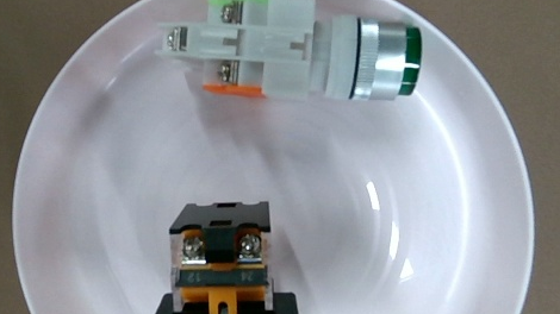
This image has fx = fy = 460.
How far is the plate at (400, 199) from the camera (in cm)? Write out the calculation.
True size ≈ 17.8 cm
Opposite edges: (21, 160), (531, 192)
Size in pixels = √((531 - 21)² + (192 - 160)²) = 511 px
Depth = focal length × true size / size in pixels = 460 × 17.8 / 511 = 16.0 cm
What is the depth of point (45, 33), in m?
0.18
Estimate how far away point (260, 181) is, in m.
0.18
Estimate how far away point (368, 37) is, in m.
0.14
